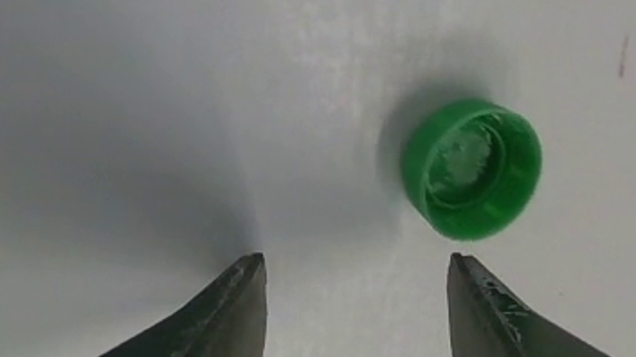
* **the green cap width across (m):** 0.03
